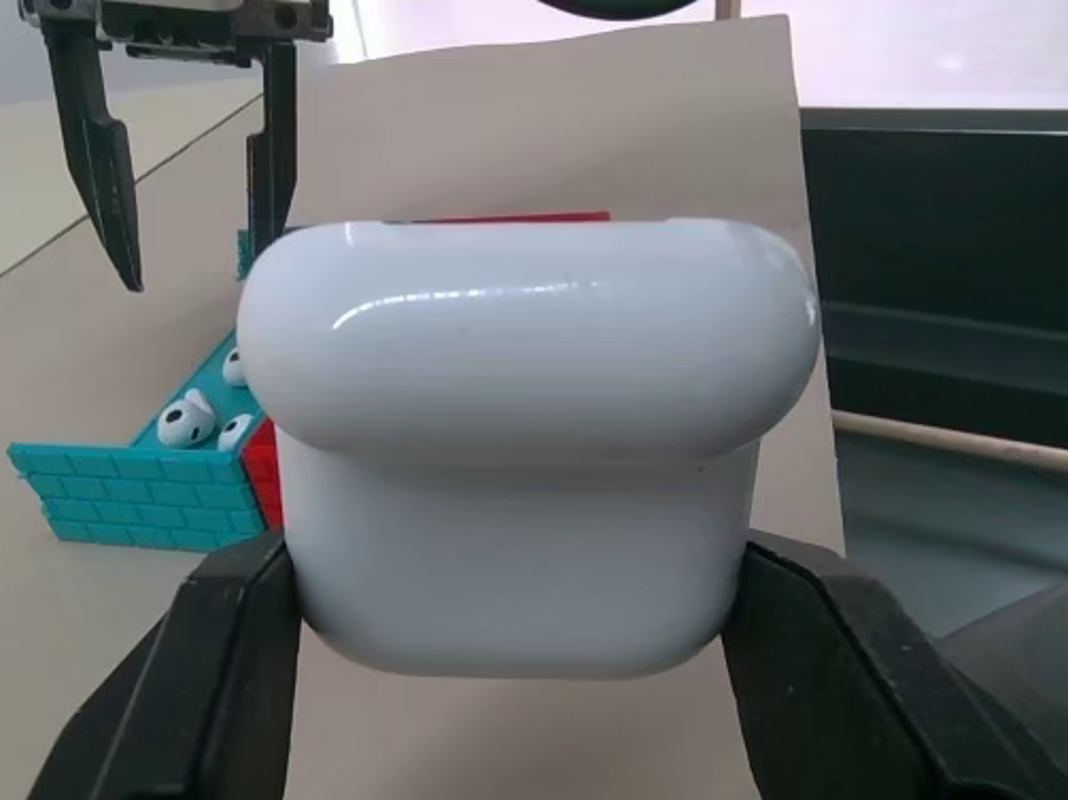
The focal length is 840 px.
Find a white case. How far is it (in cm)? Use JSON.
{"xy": [523, 412], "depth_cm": 7.1}
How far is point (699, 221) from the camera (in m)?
0.074
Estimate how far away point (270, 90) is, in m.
0.265
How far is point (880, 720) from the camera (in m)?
0.063
